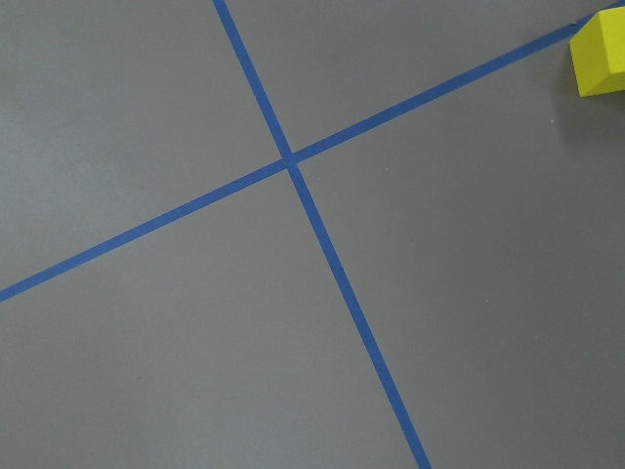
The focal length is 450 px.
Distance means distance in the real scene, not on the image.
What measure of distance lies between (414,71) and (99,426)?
0.43 m

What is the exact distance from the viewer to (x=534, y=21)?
15.23 inches

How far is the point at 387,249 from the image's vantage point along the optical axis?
0.40 meters

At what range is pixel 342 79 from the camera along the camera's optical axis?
15.89 inches

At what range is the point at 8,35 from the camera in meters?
0.44

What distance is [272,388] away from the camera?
404 mm

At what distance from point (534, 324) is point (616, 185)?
135 mm

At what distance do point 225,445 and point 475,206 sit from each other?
30.5cm

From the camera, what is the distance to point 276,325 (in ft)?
1.33

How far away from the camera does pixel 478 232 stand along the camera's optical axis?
0.39 m

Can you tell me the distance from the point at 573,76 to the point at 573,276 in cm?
16.8

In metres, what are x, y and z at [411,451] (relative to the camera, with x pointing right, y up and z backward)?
(0.085, -0.186, -0.390)

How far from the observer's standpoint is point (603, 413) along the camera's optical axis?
37.4 cm

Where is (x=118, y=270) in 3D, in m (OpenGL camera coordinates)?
(-0.180, -0.031, -0.422)

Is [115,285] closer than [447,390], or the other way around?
[447,390]

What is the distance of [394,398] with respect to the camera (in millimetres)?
393

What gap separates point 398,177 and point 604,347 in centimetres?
22.1

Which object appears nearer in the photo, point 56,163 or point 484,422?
point 484,422

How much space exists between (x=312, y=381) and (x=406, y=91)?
268 mm

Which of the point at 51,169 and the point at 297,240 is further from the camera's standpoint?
the point at 51,169

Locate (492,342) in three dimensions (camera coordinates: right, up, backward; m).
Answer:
(0.153, -0.090, -0.385)
